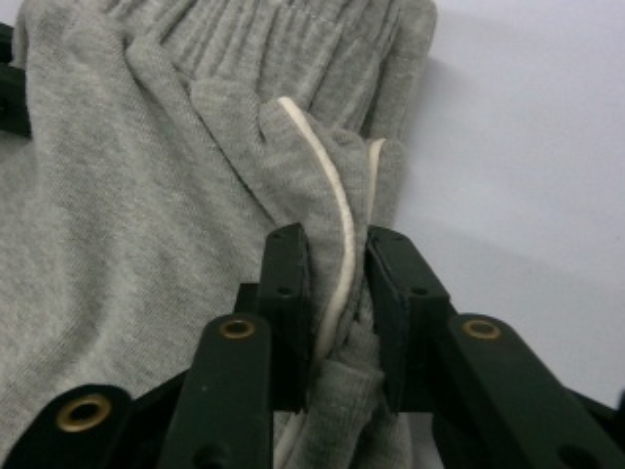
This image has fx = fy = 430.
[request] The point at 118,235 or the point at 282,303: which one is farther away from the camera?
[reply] the point at 118,235
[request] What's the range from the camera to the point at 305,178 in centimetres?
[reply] Somewhere near 10.5 cm.
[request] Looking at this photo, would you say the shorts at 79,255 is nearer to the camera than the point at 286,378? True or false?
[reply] False.
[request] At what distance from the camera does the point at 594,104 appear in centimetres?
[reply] Looks like 12.2 cm.
